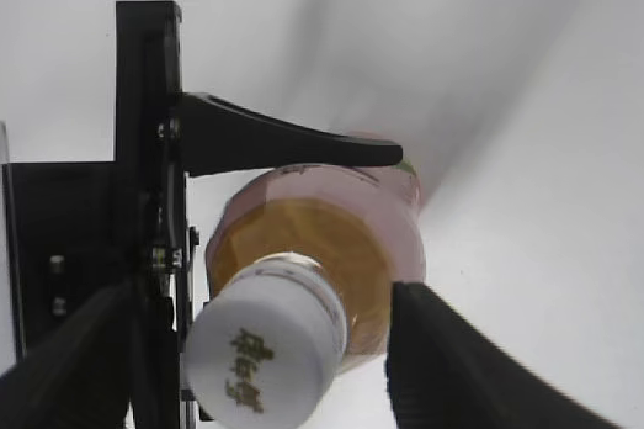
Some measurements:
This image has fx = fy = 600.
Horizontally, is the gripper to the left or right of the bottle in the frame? Left
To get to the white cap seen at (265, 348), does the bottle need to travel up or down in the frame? Down
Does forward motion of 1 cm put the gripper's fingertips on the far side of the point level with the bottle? No
